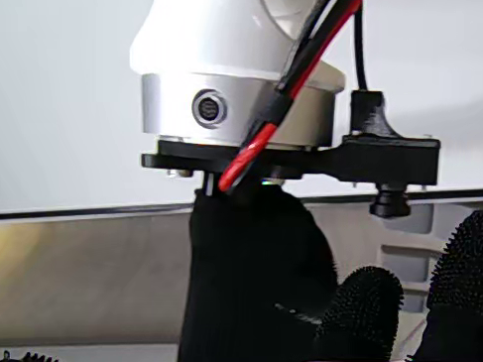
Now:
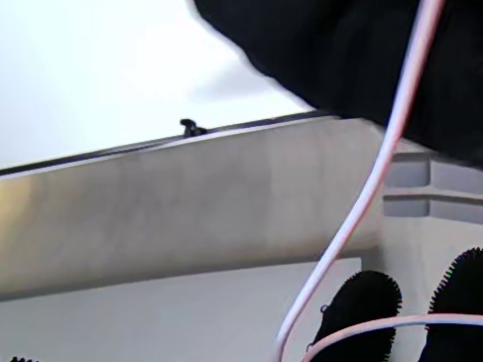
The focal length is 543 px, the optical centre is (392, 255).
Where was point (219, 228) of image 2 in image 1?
hidden
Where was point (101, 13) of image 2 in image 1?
[136, 75]
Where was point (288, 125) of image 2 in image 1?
hidden
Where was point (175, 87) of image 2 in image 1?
hidden
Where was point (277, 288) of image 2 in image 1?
out of view
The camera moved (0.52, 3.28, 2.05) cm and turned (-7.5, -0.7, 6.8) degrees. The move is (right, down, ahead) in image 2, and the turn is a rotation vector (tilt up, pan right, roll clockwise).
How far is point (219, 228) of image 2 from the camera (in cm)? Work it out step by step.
In image 1: hidden, so can't triangulate
Depth by eye ≈ 88.5 cm
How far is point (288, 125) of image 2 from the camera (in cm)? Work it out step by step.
In image 1: hidden, so can't triangulate
Depth by eye ≈ 100.6 cm
